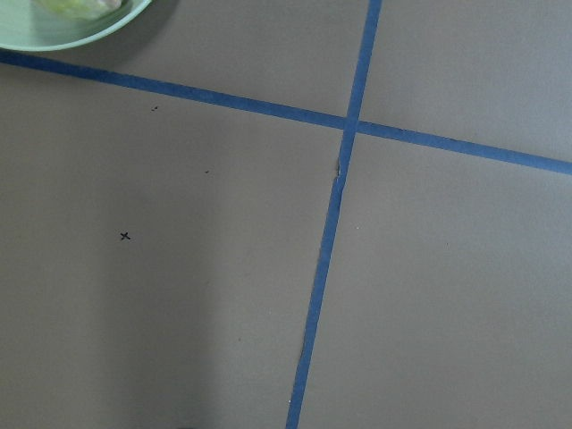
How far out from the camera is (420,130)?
347 mm

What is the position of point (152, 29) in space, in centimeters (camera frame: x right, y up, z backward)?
(-10.7, 14.6, -32.9)

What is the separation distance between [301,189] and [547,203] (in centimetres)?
21.4

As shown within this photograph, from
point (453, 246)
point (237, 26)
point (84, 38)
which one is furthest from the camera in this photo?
point (453, 246)

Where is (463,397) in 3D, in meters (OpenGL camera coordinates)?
(0.157, -0.164, -0.367)

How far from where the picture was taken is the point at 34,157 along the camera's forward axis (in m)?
0.33

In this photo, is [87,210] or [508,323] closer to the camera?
[87,210]

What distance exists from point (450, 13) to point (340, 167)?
0.512 ft

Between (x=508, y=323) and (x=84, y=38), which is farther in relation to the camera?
(x=508, y=323)

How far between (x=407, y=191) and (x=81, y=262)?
0.911 feet

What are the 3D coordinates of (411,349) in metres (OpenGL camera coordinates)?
(0.109, -0.119, -0.361)

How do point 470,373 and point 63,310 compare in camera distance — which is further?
point 470,373

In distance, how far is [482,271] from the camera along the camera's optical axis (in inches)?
14.14

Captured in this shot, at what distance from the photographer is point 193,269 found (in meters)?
0.34

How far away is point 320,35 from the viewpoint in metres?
0.34

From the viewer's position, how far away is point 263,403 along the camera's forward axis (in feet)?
1.17

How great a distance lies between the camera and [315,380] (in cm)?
35.8

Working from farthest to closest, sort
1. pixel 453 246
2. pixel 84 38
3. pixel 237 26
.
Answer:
pixel 453 246
pixel 237 26
pixel 84 38

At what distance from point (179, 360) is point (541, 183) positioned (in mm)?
345

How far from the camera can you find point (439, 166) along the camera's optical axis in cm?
35.0

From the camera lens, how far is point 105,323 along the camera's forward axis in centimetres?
34.5

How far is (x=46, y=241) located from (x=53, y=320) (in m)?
0.07

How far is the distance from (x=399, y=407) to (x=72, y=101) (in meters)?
0.38
